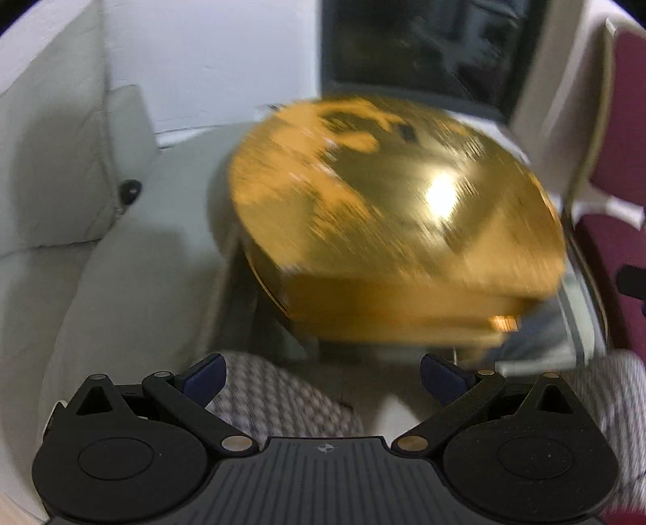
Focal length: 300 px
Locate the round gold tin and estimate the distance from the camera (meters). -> column 396, row 225, 0.23m
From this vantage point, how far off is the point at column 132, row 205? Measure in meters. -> ~0.37m
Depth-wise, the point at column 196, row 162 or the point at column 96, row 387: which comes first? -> the point at column 96, row 387
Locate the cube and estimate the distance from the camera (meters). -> not in the image
